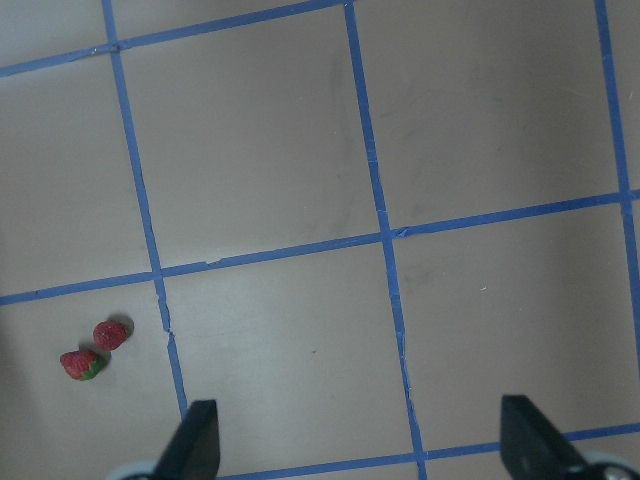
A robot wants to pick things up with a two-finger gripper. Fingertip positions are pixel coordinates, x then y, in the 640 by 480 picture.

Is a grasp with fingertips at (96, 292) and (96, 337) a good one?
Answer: No

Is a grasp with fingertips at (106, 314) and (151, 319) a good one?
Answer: No

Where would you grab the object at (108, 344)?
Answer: [[101, 311], [125, 353]]

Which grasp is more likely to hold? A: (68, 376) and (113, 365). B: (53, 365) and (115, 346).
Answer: A

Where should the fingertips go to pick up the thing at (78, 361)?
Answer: [[71, 338], [100, 384]]

